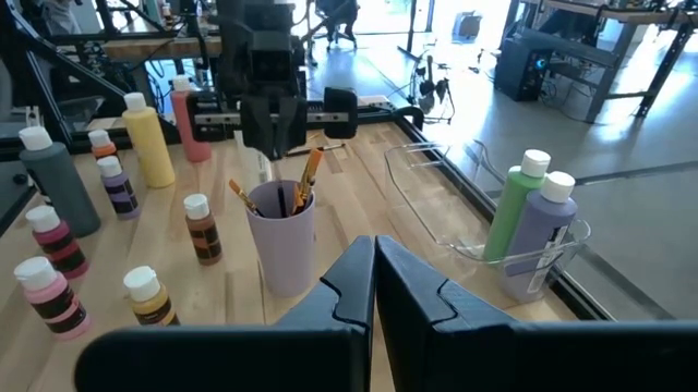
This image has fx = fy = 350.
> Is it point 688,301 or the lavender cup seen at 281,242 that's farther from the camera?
Point 688,301 is the more distant one.
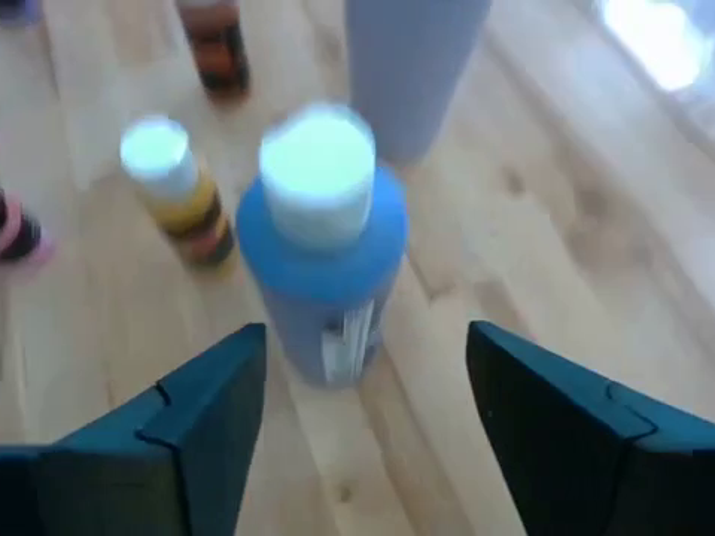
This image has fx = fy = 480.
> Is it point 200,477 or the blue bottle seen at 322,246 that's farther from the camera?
The blue bottle seen at 322,246 is the more distant one.
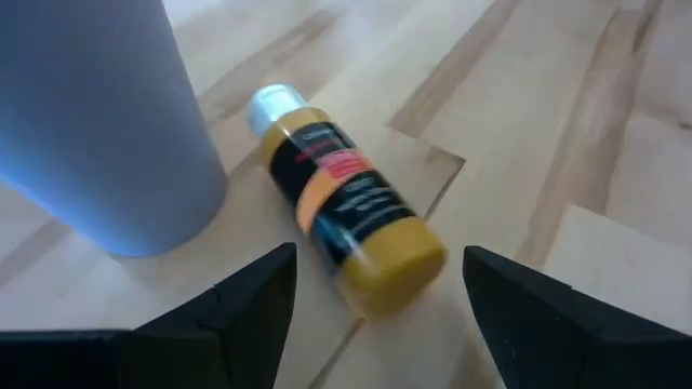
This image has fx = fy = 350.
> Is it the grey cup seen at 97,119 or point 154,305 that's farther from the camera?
Point 154,305 is the more distant one.
